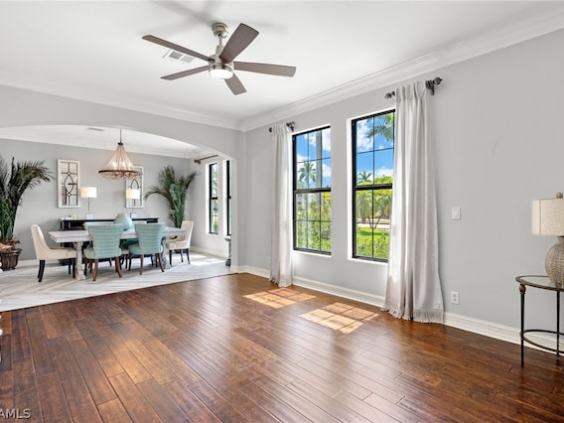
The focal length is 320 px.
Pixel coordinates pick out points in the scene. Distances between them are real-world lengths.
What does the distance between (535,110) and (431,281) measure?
1806mm

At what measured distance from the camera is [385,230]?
13.3ft

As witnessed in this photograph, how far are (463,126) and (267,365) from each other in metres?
2.87

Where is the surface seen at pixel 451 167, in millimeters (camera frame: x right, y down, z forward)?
(1722, -449, 3309)

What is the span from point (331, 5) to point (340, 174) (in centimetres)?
221

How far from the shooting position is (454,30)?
2.90 metres

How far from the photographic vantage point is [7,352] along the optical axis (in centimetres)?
268

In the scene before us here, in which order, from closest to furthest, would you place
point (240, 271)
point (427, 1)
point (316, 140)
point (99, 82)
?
point (427, 1) < point (99, 82) < point (316, 140) < point (240, 271)

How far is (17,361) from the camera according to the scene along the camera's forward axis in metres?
2.52

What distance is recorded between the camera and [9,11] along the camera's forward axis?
8.42ft

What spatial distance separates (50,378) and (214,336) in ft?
4.20

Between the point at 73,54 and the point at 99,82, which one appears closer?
the point at 73,54

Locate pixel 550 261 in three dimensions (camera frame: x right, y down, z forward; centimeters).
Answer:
(203, 38, 246)

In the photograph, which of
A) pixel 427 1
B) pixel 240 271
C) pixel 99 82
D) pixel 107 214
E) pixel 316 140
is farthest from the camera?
pixel 107 214

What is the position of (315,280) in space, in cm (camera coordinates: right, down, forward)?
(49, 102, 480)

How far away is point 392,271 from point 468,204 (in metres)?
1.08

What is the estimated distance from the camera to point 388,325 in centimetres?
333

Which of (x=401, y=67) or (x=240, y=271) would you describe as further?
(x=240, y=271)

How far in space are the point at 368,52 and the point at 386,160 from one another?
4.20 ft

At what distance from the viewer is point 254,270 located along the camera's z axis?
588 centimetres

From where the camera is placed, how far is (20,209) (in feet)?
21.8

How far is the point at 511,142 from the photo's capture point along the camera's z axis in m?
2.91

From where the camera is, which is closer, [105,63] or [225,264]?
[105,63]
